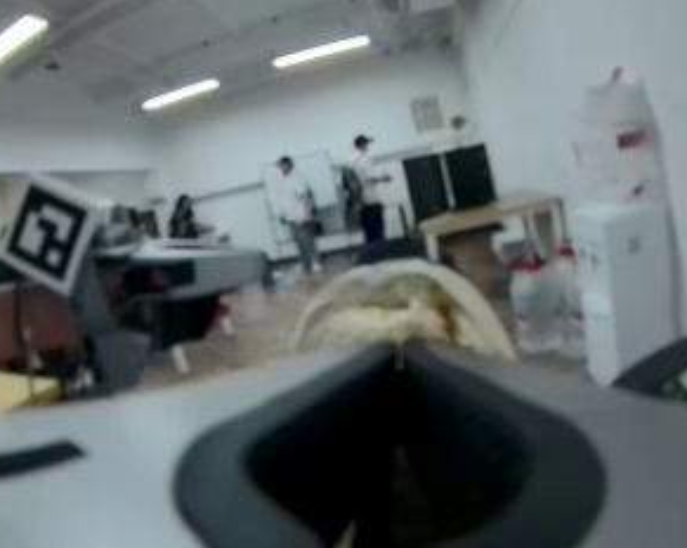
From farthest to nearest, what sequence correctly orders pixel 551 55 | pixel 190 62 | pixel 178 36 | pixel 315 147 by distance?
1. pixel 315 147
2. pixel 190 62
3. pixel 178 36
4. pixel 551 55

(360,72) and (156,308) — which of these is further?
(360,72)

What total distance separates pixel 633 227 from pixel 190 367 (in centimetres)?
316.5

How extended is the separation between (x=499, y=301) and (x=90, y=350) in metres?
2.844

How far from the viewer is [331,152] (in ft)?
17.769

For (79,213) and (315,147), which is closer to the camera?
(79,213)

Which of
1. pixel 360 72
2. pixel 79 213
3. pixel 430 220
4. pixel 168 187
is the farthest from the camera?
pixel 168 187

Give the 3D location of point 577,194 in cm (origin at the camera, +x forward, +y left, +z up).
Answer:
(182.9, -139.8, 41.3)

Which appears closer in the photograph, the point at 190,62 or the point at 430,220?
the point at 430,220

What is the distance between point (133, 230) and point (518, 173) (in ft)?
11.417

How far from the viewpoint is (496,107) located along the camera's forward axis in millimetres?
3154

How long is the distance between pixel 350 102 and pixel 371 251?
3930mm

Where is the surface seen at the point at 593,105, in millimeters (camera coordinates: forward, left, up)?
(990, -905, 568)

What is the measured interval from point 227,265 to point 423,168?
2.380 metres

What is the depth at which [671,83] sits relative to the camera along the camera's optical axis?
0.734m

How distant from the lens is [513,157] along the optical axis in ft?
10.082

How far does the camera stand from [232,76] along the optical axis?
4.925 m

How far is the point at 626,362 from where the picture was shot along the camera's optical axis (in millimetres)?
1195

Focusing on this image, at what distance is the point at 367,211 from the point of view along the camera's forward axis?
13.892ft

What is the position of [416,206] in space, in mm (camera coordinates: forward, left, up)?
(2414, -506, 456)

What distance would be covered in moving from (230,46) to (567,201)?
4.561 m

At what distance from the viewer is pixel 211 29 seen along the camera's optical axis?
147.54 inches

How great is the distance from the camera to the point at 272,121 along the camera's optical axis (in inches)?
213.73
